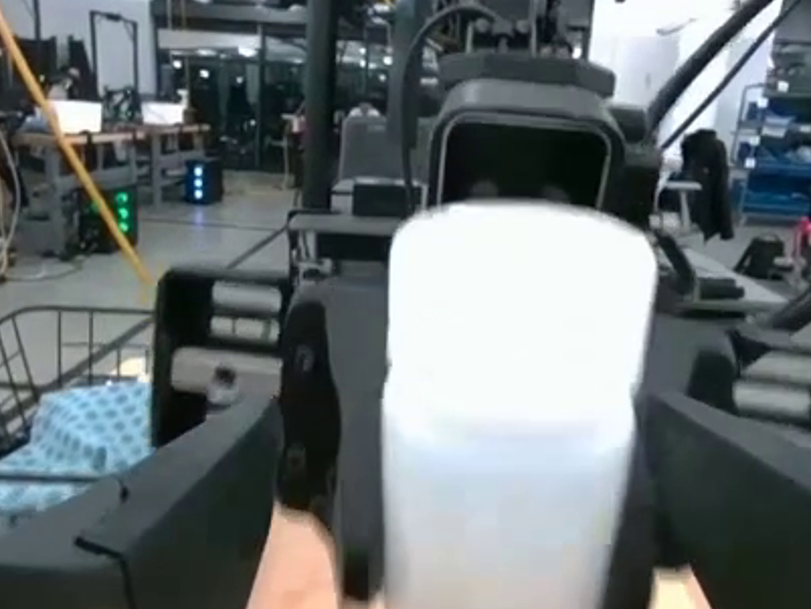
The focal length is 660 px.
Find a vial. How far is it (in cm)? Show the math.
Location: (522, 415)
Endpoints: (382, 422), (634, 438)
Size in the image = √((634 − 382)² + (438 − 422)²) = 253 px
True size ≈ 3.4 cm
Distance = focal length × true size ÷ size in the image = 660 × 3.4 ÷ 253 = 8.9 cm
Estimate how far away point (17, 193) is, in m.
3.904
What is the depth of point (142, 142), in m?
5.353
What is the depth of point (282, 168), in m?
5.949
